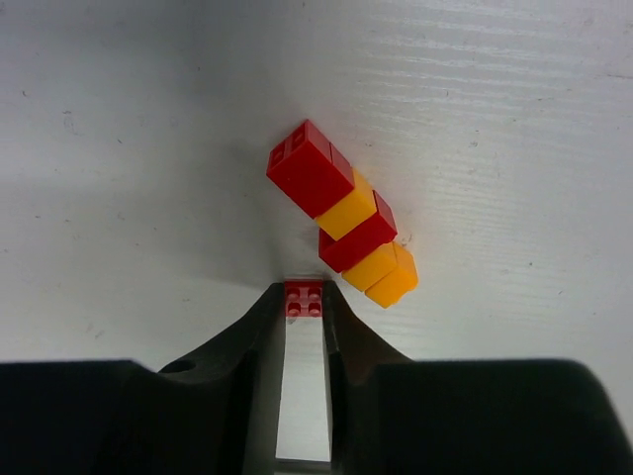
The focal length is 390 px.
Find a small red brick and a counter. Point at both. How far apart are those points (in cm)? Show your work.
Small red brick: at (304, 300), depth ≈ 14.9 cm
Counter: at (514, 119), depth ≈ 11.2 cm
Offset in the image plane ≈ 8.5 cm
Depth offset = 14.9 - 11.2 = 3.7 cm
Distance = √(offset in the image plane² + depth offset²) = √(8.5² + 3.7²) = 9.3 cm
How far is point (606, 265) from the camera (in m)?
0.141
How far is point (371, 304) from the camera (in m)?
0.155
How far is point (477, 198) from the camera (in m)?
0.127
